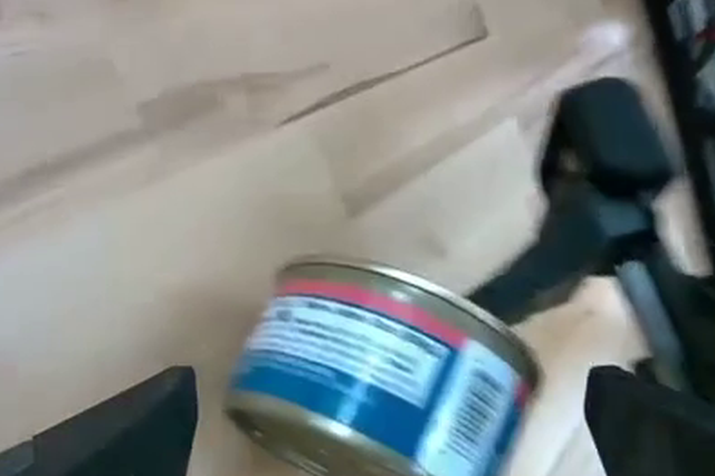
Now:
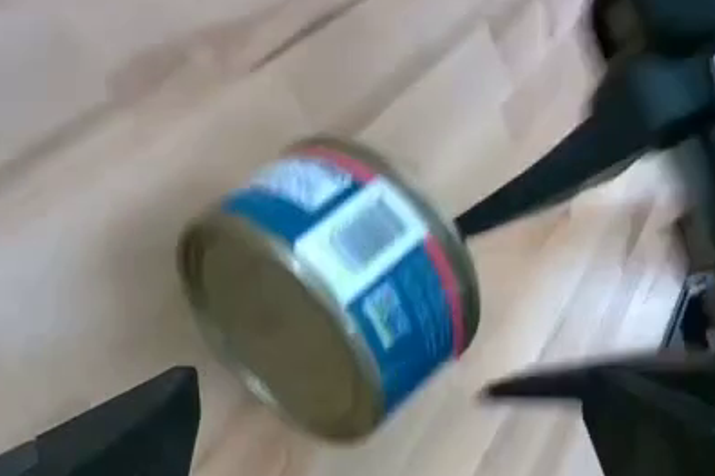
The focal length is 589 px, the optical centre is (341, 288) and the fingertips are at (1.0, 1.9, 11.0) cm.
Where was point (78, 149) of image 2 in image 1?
[96, 172]
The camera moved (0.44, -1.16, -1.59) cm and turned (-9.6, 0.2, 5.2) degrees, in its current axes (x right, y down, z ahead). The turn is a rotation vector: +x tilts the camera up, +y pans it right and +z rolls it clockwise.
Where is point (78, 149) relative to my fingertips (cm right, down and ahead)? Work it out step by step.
Match in image 1: (96, 172)
Lens distortion: small
With the camera's turn undone = (96, 172) rotated by (9.6, -0.2, -5.2) degrees = (68, 89)
Parallax in y = 89 − 149 = -60 px
Pixels from centre = 89 − 288 = -199 px
Depth = (focal length × move down − pixels from centre × move ahead) / parallax = (589 × (-1.16) − (-199) × (-1.59)) / (-60) = (-683.24 − 316.41) / (-60) = -999.65 / (-60) = 16.7 cm
Right of the camera = (x − centre x) × depth / focal length = (78 − 341) × 16.7 / 589 = -7.5 cm
Down from the camera = (y − centre y) × depth / focal length = (149 − 288) × 16.7 / 589 = -3.9 cm
Offset = (right, down, depth) − fingertips = (-7.5, -3.9, 16.7) − (1.0, 1.9, 11.0) = (-8.5, -5.8, 5.7) cm
Between the fingers? no
